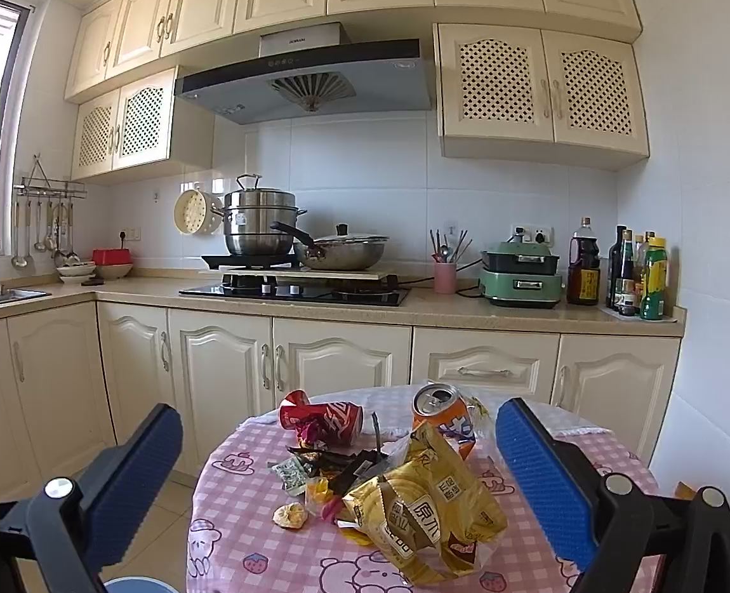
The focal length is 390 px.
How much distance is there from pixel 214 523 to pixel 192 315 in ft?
3.248

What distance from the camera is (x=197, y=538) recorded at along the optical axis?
29.8 centimetres

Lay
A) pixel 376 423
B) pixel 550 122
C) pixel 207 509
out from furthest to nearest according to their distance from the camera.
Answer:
pixel 550 122
pixel 376 423
pixel 207 509

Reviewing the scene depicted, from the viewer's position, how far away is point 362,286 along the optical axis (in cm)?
136.7

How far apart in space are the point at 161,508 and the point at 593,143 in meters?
2.024

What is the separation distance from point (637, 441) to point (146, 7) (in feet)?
8.572

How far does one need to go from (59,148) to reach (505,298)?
2.196 m

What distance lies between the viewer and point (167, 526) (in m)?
1.087

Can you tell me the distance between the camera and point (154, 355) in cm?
126.5

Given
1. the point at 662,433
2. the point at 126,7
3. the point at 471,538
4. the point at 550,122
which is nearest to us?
the point at 471,538

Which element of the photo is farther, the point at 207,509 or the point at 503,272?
the point at 503,272

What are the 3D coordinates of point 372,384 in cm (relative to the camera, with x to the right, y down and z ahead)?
(2.2, 24.7, 109.1)

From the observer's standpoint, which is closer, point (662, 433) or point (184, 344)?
point (662, 433)

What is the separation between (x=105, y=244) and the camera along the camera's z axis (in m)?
1.906

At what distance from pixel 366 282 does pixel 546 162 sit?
87.7 centimetres

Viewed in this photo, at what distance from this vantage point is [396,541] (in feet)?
0.832

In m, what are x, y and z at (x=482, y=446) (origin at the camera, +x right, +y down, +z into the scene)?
(0.164, 0.205, 0.496)

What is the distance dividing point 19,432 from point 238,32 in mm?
1679

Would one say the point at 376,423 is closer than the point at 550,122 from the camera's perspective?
Yes

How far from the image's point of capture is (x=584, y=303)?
1.179m

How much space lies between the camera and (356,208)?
1613mm

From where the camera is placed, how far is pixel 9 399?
0.879 meters

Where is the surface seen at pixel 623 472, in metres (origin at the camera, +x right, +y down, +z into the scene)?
(0.336, 0.223, 0.386)
